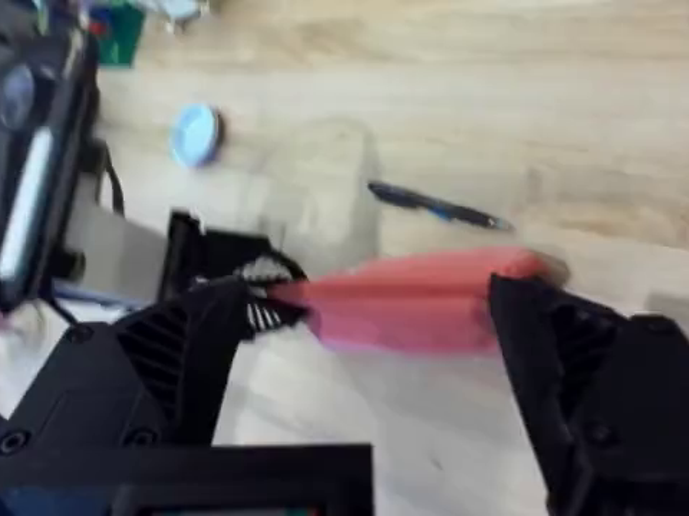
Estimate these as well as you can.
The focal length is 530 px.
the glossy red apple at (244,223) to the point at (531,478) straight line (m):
Not in view
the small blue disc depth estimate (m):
0.658
